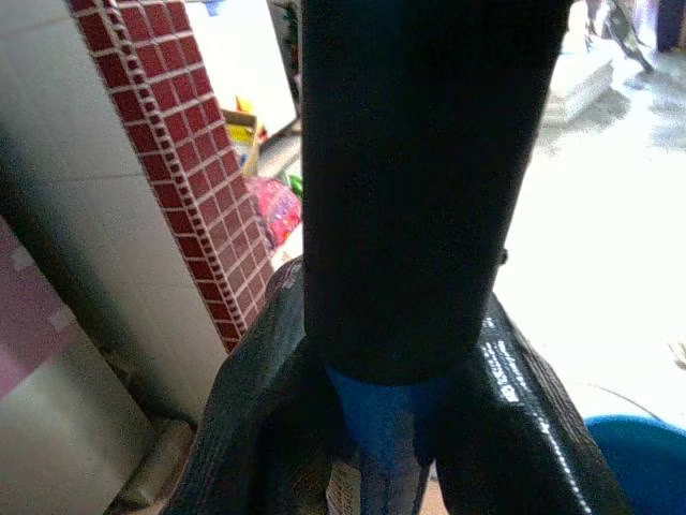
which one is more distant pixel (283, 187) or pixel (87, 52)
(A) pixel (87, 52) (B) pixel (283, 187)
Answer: (B)
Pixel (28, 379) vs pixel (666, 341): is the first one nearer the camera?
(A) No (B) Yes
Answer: (B)
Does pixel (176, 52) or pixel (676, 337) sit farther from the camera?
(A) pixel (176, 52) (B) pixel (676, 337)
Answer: (B)
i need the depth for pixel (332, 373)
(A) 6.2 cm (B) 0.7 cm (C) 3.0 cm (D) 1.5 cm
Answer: (A)
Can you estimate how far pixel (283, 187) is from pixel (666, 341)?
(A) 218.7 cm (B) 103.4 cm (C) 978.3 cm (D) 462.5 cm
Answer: (B)
